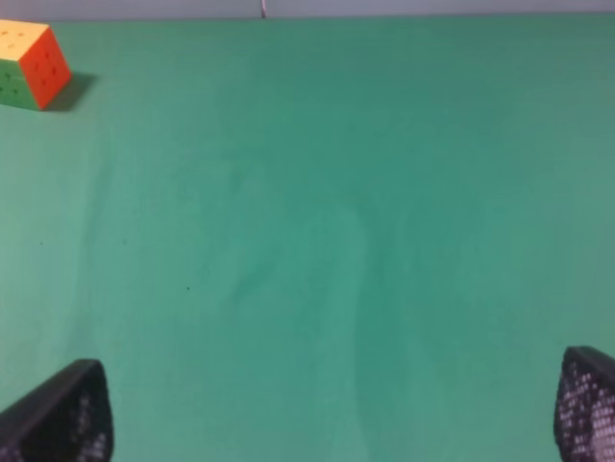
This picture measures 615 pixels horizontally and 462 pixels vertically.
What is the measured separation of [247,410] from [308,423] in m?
0.039

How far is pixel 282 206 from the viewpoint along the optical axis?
1.567 ft

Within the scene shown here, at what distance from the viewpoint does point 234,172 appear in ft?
1.653

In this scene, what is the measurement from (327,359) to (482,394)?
10.0cm

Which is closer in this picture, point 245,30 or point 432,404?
point 432,404

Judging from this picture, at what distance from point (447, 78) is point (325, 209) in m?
0.213

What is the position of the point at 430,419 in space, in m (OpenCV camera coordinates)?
(0.074, 0.115, 0.362)

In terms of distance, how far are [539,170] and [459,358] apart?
0.653ft

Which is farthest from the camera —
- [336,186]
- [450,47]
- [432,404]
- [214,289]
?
[450,47]

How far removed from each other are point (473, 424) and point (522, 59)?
1.308 feet

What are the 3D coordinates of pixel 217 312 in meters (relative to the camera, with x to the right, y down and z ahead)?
(-0.065, 0.057, 0.413)

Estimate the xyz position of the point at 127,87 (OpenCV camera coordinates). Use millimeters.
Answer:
(-180, -143, 583)

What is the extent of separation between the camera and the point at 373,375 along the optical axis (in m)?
0.380

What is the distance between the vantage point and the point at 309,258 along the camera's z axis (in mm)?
442

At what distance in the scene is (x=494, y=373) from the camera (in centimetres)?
38.0

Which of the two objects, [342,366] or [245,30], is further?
[245,30]

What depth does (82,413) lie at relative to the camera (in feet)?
0.367

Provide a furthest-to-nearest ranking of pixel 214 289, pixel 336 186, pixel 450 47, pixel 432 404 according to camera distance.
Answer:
pixel 450 47 > pixel 336 186 > pixel 214 289 > pixel 432 404

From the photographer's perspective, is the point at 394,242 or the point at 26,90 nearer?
the point at 394,242

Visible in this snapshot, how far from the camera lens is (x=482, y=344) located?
394 mm

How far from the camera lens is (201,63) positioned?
0.608 metres

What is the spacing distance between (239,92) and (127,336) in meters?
0.276

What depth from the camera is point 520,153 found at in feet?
1.683
